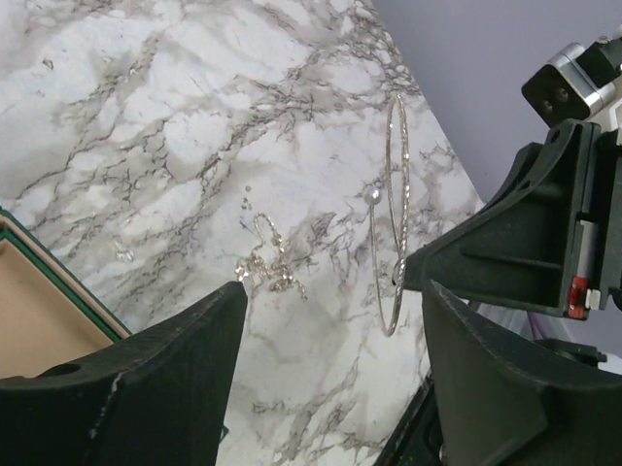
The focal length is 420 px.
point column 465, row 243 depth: 20.8 centimetres
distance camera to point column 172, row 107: 36.3 centimetres
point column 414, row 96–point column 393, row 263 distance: 27.7 centimetres
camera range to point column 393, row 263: 47.7 centimetres
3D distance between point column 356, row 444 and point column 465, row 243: 25.6 centimetres
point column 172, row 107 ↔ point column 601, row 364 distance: 44.9 centimetres
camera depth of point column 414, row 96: 61.0 centimetres
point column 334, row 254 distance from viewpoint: 42.6 centimetres
